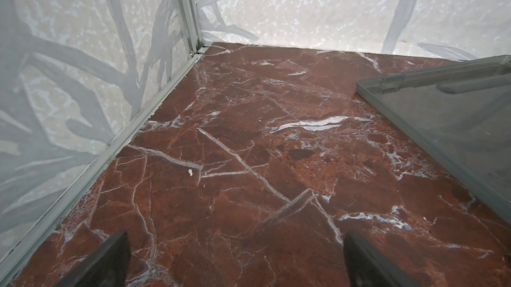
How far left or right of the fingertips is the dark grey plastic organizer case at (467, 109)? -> Just about 27.9 centimeters right.
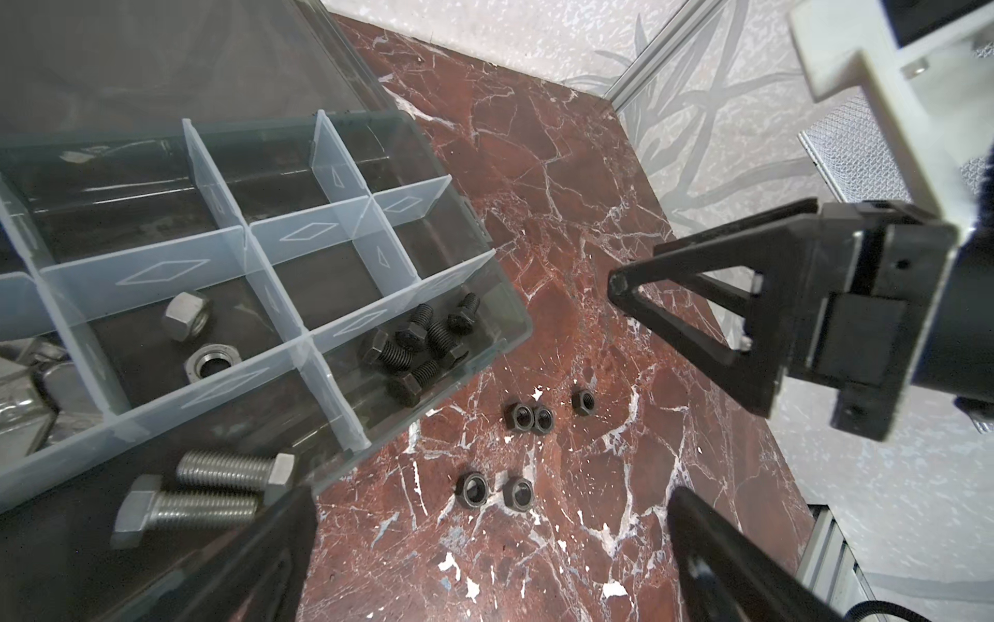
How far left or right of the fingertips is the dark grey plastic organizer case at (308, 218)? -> Just about 10.8 centimeters left.
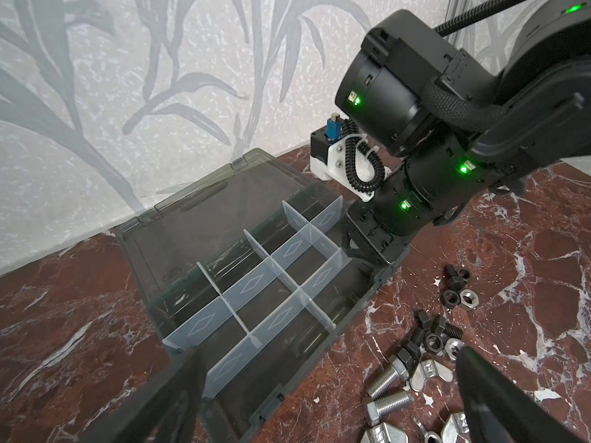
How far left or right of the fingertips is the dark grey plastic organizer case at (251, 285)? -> Just about 10.7 centimeters left.
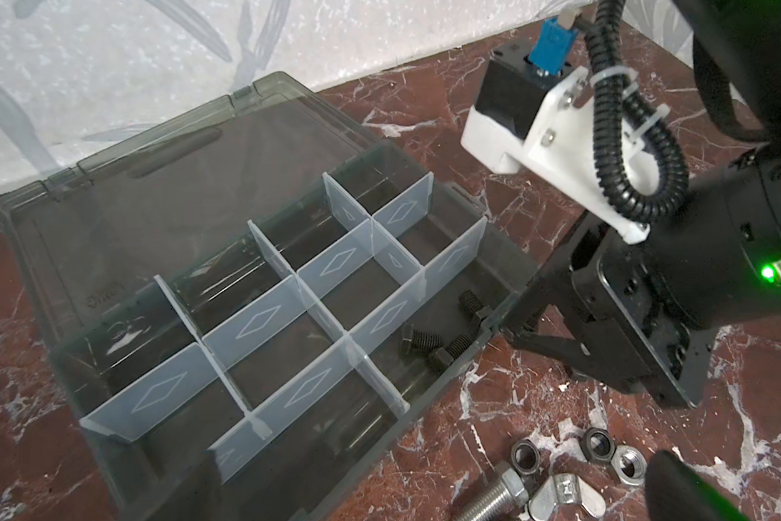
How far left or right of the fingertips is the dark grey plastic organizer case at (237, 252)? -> Just about 16.1 centimeters left.
